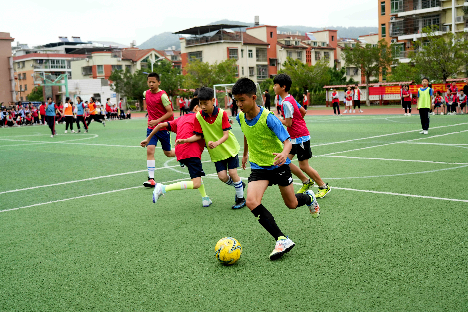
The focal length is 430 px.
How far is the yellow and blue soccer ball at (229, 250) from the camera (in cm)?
415.2
